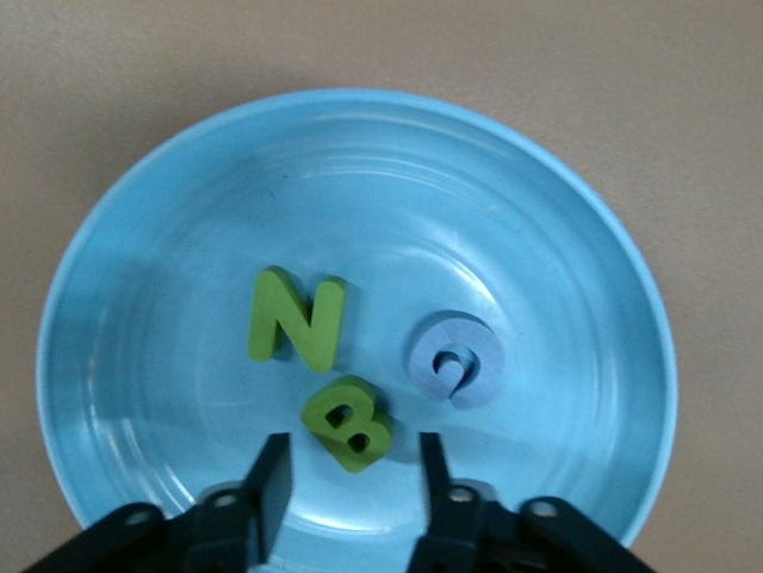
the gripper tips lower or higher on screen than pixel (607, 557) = higher
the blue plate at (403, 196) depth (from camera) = 145mm
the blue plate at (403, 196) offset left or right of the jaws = right 17mm
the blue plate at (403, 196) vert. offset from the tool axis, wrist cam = up 90mm
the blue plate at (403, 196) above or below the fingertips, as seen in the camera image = above
